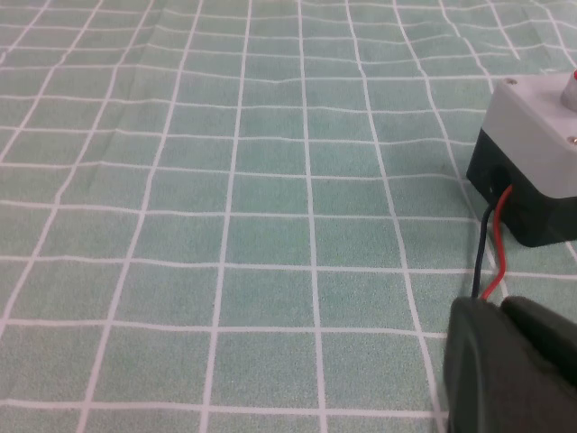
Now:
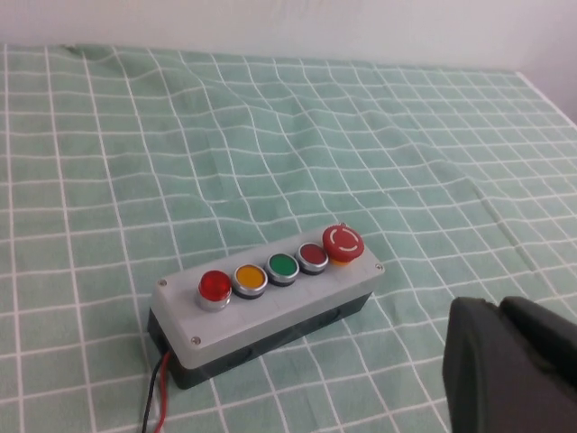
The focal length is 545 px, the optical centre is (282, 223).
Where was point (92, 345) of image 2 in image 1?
[396, 180]
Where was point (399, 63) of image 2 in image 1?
out of view
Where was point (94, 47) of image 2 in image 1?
out of view
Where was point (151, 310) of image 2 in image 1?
[482, 133]
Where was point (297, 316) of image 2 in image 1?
out of view
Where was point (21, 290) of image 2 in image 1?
[312, 122]
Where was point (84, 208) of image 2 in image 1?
[380, 62]
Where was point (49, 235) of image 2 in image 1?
[342, 81]
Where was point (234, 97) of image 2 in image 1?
out of view
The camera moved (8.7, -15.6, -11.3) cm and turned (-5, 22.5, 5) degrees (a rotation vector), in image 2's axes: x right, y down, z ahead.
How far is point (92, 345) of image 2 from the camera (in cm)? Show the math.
Same point in image 1: (396, 180)
Lens distortion: small
With the camera's turn undone = (396, 180) rotated by (5, -22.5, -5) degrees = (173, 131)
Parallax in y = 131 - 345 = -214 px
Pixels from centre = 131 - 223 = -92 px
Depth = (focal length * move down - pixels from centre * move ahead) / parallax = (545 * (-15.6) - (-92) * (-11.3)) / (-214) = (-8502 - 1039.6) / (-214) = -9541.6 / (-214) = 44.6 cm
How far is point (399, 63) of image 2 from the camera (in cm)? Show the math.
Same point in image 1: out of view, so can't triangulate
Depth by eye ~ 95.3 cm
